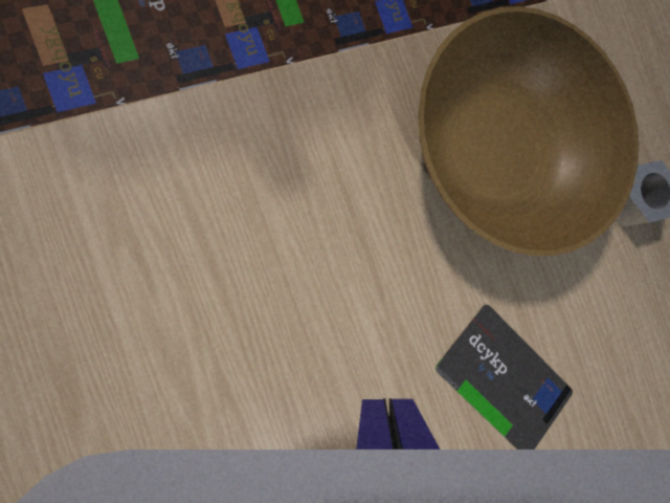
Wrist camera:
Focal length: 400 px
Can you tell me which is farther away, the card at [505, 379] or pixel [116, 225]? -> The card at [505, 379] lies farther out.
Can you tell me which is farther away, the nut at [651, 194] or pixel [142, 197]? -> The nut at [651, 194] lies farther out.
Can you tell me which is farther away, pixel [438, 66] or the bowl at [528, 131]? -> The bowl at [528, 131] lies farther out.
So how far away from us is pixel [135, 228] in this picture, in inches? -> Somewhere near 8.4 in.
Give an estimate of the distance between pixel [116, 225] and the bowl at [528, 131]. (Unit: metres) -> My estimate is 0.257 m.
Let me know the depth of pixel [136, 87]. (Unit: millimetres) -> About 813 mm from the camera.
